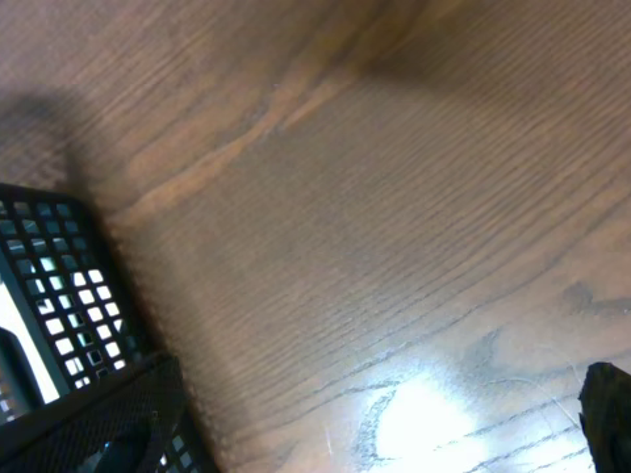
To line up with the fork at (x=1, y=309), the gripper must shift left.
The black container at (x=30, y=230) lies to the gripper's left.
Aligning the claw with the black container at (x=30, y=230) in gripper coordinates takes 20.5 cm left and 2.9 cm down.
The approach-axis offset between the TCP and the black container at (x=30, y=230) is 15.3 cm.
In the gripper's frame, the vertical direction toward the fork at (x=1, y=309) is down.
